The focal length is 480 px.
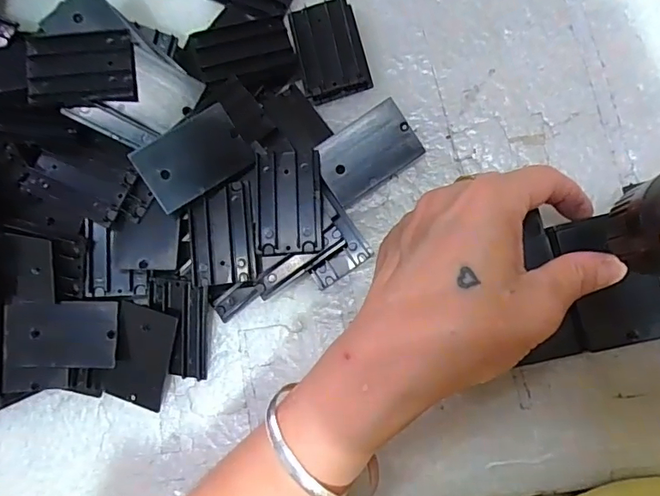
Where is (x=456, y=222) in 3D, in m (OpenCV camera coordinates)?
(0.049, -0.010, 0.189)

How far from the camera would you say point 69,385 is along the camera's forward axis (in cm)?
27.5

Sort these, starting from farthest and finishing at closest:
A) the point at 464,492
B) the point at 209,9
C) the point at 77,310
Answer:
the point at 209,9 > the point at 77,310 > the point at 464,492

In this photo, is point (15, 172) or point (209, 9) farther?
point (209, 9)

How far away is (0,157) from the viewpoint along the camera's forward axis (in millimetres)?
264

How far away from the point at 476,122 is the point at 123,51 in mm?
192

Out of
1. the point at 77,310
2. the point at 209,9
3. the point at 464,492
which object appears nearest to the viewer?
the point at 464,492

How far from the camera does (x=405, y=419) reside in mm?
176

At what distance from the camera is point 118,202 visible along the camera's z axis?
25.7 centimetres

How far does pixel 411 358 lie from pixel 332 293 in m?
0.10

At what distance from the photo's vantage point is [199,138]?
0.25m

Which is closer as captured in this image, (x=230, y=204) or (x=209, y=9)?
(x=230, y=204)

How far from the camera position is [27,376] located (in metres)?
0.27

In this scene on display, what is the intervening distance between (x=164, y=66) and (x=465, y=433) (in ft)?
0.83

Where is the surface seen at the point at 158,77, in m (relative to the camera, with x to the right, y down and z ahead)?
(-0.094, -0.093, 0.265)

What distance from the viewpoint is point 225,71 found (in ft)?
0.88

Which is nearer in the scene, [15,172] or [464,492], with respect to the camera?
[464,492]

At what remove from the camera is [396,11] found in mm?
284

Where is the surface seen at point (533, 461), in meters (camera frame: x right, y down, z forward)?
(0.100, 0.104, 0.236)

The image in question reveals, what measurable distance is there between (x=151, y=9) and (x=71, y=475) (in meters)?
0.29

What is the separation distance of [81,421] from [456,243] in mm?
238

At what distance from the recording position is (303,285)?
0.27m

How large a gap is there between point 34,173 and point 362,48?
196mm
